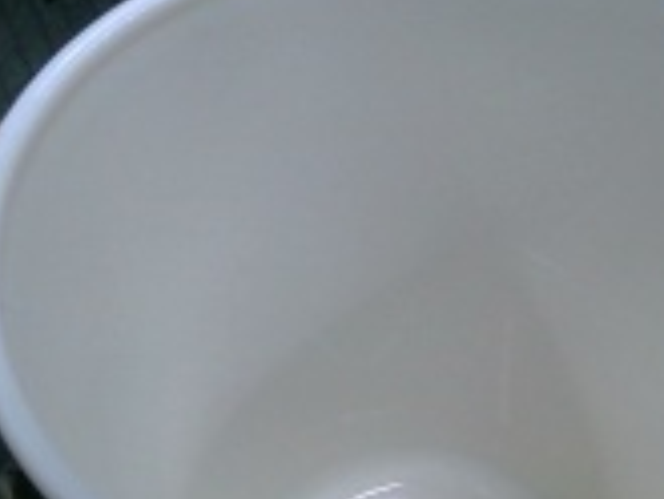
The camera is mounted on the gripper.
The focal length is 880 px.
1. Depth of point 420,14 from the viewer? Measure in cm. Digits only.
7.9
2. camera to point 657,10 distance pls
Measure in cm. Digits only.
7.3
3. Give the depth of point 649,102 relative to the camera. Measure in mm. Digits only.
78
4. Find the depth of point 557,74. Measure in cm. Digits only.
8.1
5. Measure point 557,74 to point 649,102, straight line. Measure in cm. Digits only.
0.9
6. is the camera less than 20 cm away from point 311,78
Yes
